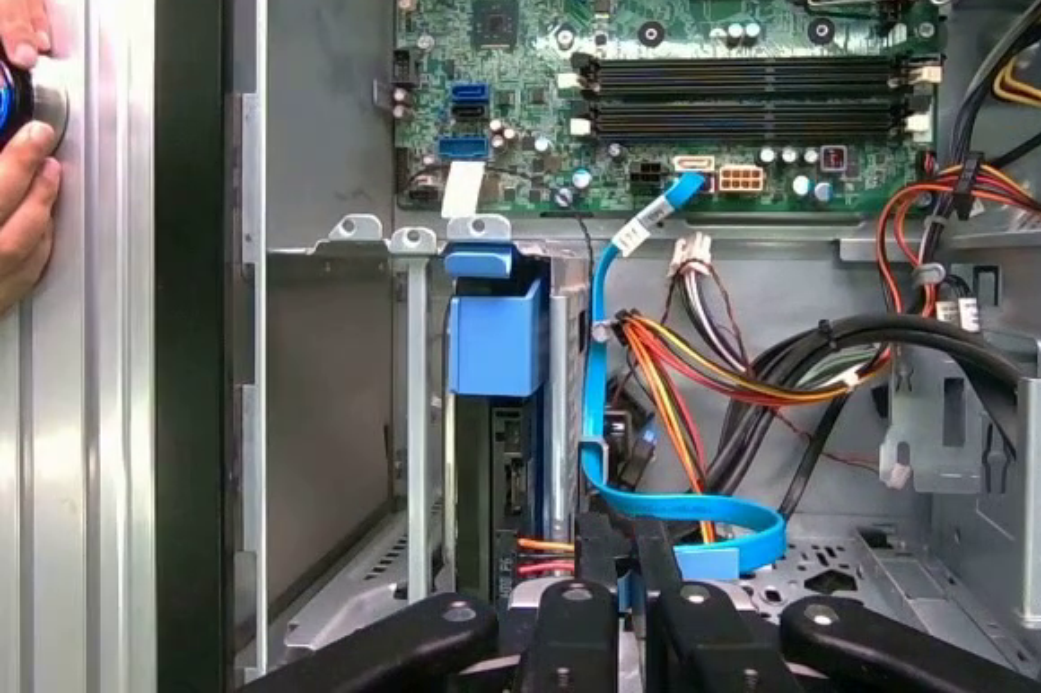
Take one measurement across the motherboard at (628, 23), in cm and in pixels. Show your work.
Real span ≈ 24.6 cm
Opposite edges: (397, 23), (939, 23)
Span in the image = 939 − 397 = 542 px
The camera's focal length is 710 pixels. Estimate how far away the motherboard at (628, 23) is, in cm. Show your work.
Depth = focal length × real span ÷ span in the image = 710 × 24.6 ÷ 542 = 32.2 cm
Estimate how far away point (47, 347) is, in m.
0.383
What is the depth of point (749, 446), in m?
0.278
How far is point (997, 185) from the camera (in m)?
0.272
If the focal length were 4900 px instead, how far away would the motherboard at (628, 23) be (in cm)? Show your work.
Depth = focal length × real span ÷ span in the image = 4900 × 24.6 ÷ 542 = 222.4 cm
